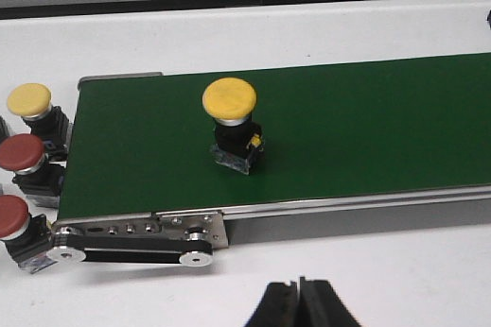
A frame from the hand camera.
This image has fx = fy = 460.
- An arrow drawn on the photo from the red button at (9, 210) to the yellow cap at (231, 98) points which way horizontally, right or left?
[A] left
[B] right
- [B]
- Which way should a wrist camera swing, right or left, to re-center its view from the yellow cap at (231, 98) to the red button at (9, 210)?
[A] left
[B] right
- [A]
